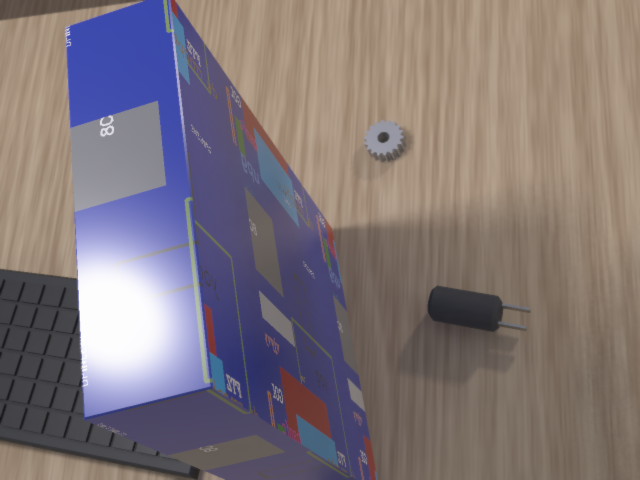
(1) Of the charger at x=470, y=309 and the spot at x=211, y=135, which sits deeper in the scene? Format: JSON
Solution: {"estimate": "charger at x=470, y=309"}
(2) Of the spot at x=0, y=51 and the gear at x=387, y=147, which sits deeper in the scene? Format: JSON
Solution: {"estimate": "spot at x=0, y=51"}
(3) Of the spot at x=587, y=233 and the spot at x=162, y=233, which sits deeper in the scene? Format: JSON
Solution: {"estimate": "spot at x=587, y=233"}
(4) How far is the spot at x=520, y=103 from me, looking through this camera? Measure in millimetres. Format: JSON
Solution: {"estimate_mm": 697}
